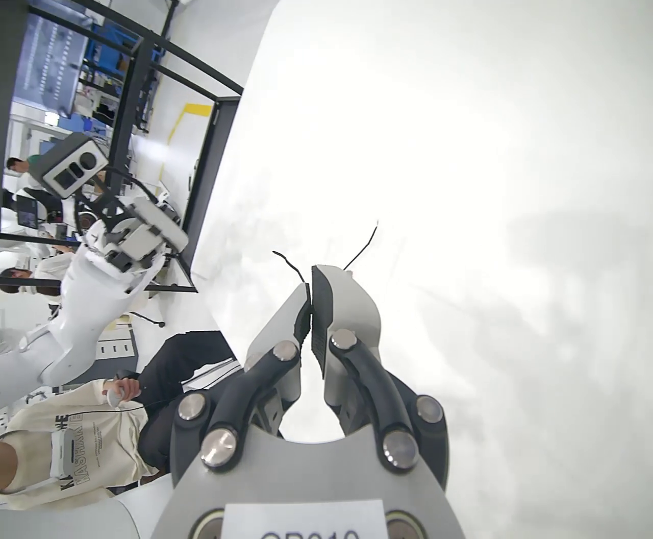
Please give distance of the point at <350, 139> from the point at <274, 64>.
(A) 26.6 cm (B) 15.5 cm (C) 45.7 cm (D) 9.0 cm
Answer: A
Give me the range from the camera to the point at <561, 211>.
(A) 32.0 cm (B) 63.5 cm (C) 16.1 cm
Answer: C
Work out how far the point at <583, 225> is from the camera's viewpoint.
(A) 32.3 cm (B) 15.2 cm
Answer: B
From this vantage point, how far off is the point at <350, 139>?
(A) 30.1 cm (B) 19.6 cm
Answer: A
